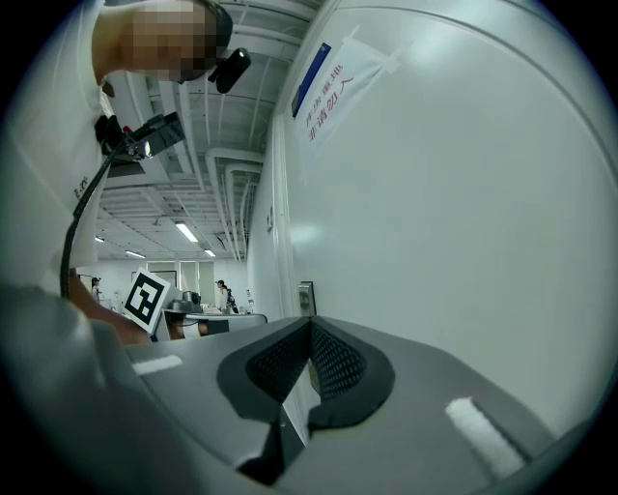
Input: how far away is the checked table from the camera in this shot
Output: not in this picture
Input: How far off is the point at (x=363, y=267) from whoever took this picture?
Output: approx. 190 mm
